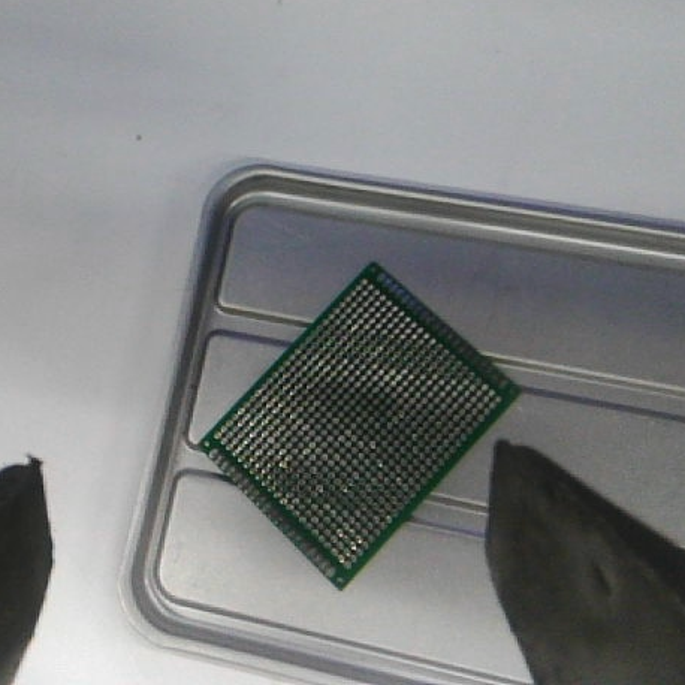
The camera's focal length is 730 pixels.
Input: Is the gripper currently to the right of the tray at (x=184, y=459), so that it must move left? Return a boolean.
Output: True
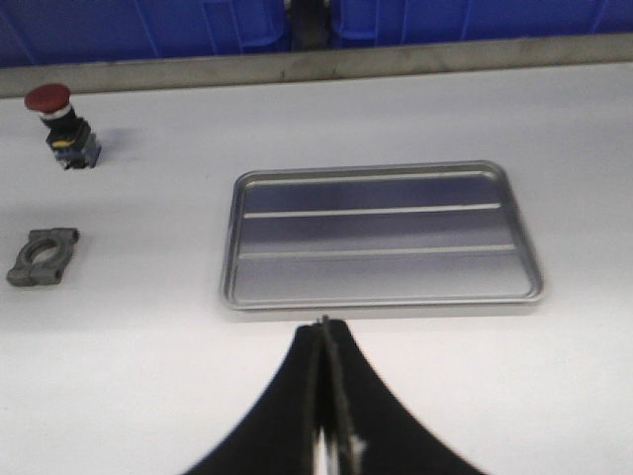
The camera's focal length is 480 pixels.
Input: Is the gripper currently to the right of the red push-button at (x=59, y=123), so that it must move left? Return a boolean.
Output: True
